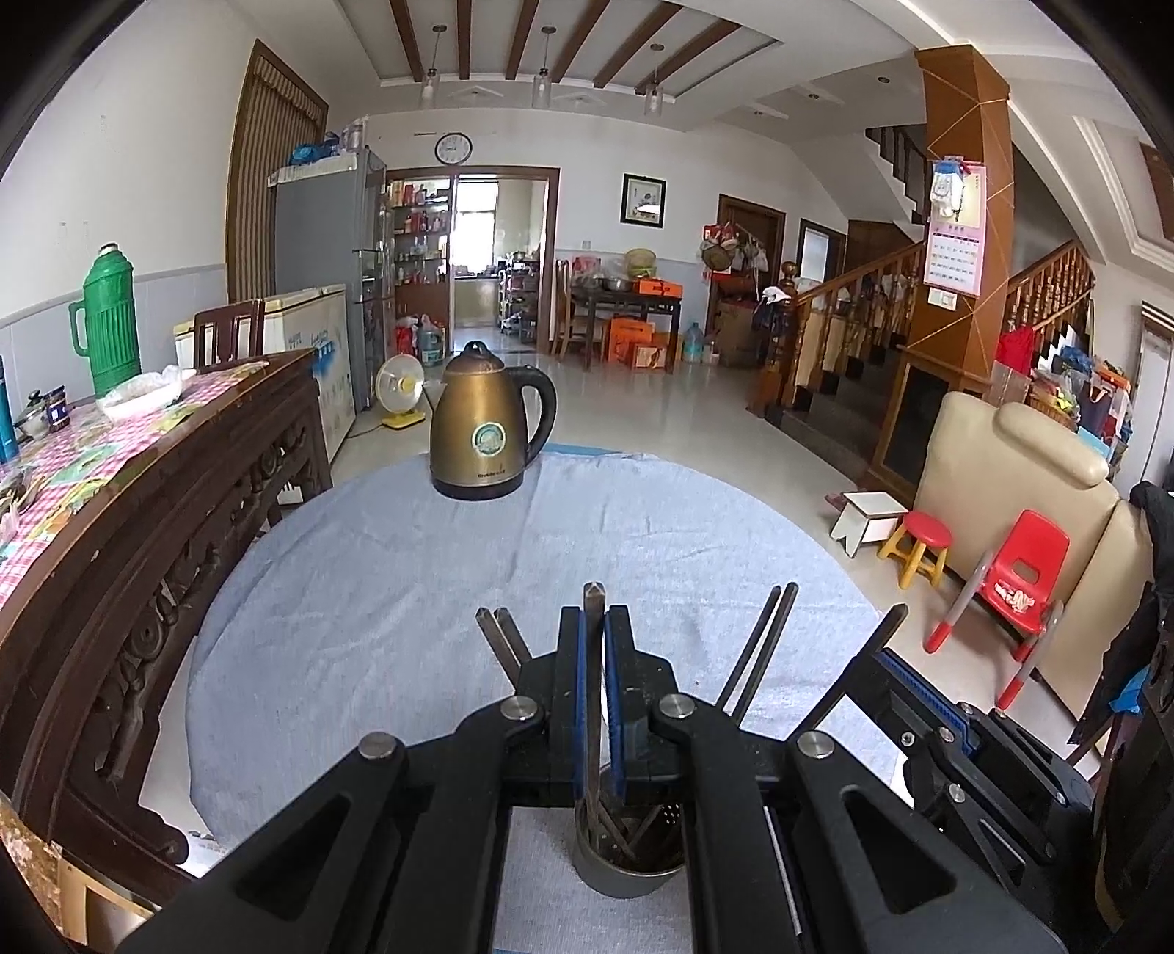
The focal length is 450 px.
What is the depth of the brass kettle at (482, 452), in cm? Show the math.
Real size ≈ 21.2 cm
Endpoints: (469, 499), (507, 367)
Size in the image = √((507 − 469)² + (499 − 367)²) = 137 px
Distance = focal length × real size / size in the image = 450 × 21.2 / 137 = 69.6 cm
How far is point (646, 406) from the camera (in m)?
3.185
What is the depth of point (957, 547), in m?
1.430
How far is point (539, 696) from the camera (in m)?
0.088
